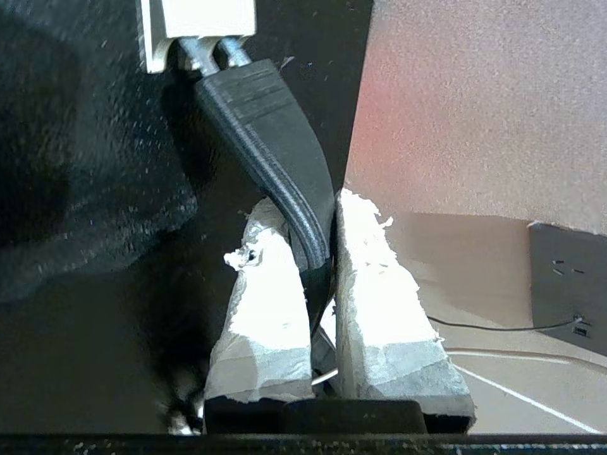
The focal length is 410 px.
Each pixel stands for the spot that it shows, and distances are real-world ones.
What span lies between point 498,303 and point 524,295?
4.0 centimetres

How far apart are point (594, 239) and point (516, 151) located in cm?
9.0

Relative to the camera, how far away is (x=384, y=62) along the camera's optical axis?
299 mm

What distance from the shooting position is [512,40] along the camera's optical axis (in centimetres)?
23.8

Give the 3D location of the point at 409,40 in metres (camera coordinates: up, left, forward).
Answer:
(0.125, -0.070, 0.274)

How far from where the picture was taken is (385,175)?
0.40m

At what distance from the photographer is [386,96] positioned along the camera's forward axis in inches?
12.66

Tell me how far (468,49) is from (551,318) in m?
0.28

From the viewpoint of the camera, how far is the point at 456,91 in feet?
0.93

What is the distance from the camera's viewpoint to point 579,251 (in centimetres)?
32.4

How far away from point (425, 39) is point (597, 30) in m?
0.09

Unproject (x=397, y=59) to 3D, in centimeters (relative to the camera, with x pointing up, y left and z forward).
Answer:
(11.8, -6.6, 29.0)

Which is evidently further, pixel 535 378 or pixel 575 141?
pixel 535 378

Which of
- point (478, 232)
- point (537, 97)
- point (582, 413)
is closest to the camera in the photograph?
point (537, 97)

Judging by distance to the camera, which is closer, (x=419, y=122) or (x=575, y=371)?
(x=419, y=122)

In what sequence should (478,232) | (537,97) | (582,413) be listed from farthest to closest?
(582,413) > (478,232) > (537,97)

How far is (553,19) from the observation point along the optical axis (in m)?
0.22

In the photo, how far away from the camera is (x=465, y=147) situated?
0.31 m

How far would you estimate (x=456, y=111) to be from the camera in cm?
29.5

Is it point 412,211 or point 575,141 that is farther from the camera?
point 412,211

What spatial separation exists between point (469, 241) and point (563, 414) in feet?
1.08

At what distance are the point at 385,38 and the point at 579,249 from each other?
217mm

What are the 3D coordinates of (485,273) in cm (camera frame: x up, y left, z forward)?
(-4.6, -18.1, 41.7)
